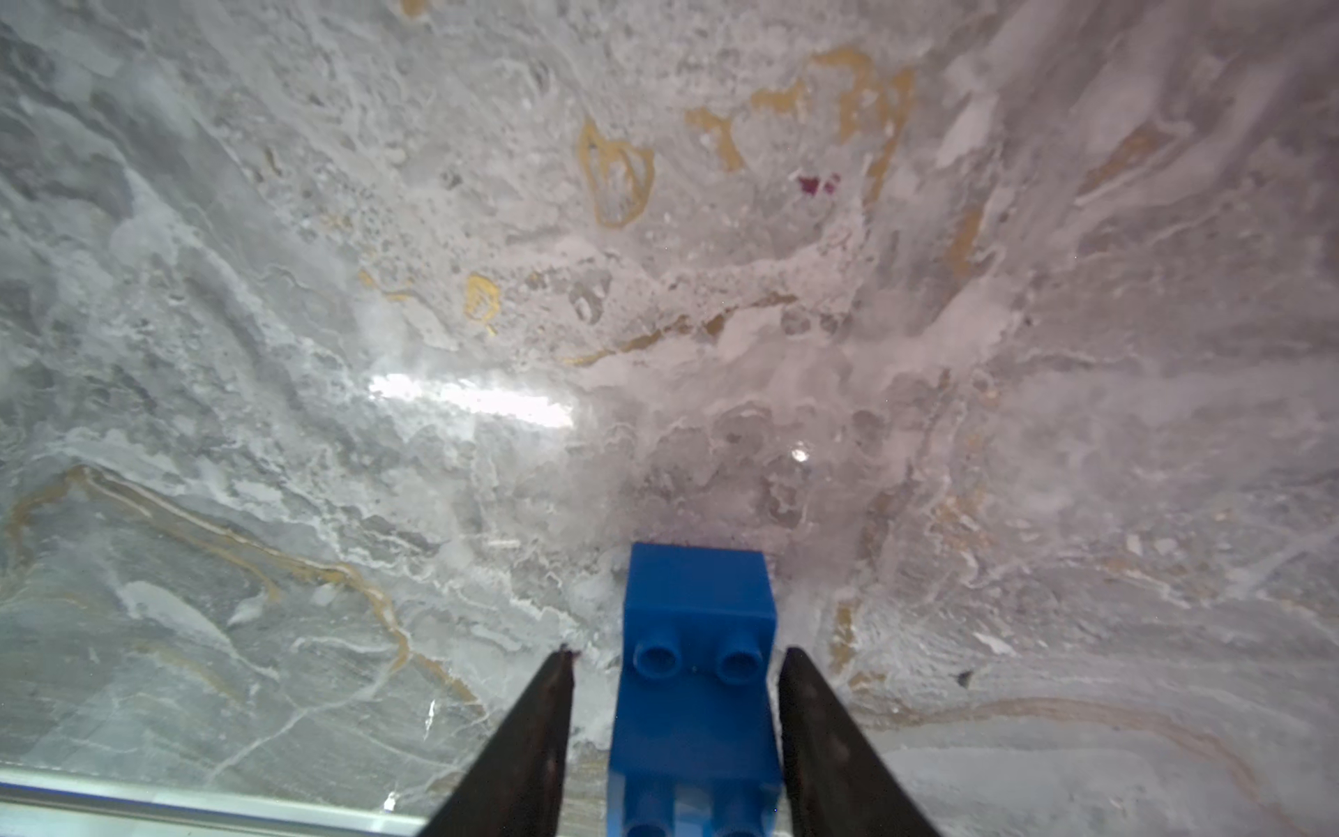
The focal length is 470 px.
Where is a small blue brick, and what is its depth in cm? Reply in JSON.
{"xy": [694, 768], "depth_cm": 8.2}
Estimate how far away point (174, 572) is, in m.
0.12
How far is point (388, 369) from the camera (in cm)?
9.9
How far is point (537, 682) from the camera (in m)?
0.09
